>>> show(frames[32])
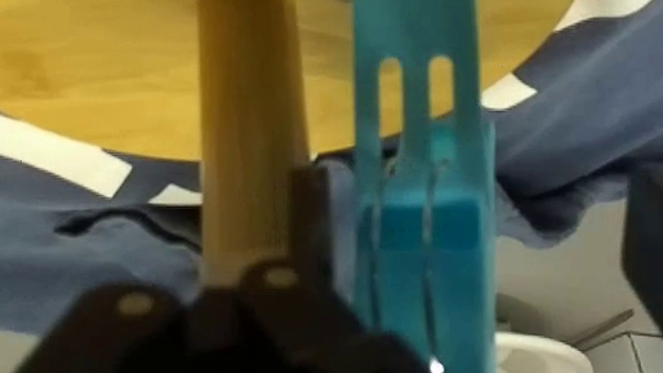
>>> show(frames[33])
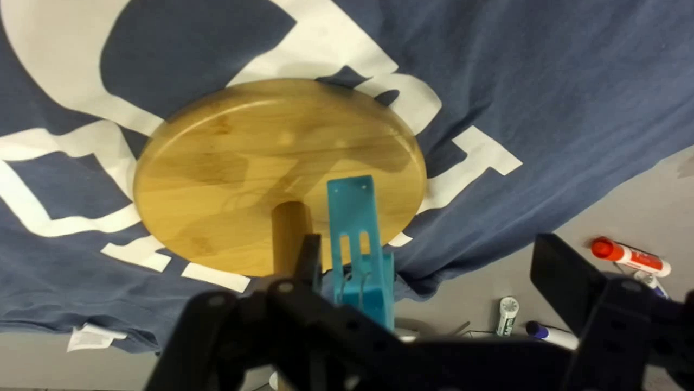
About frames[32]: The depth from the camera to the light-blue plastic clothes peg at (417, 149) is 0.166 m.
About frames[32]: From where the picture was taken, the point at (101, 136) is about 0.262 m away.
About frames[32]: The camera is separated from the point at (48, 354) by 0.109 m.
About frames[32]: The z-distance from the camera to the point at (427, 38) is 0.168 m.
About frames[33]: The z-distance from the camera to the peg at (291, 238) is 0.210 m.
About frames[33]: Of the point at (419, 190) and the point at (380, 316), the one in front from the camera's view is the point at (380, 316).
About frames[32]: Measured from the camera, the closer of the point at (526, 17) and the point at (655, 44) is the point at (526, 17).
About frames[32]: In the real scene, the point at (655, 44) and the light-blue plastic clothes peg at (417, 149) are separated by 0.131 m, point to point.
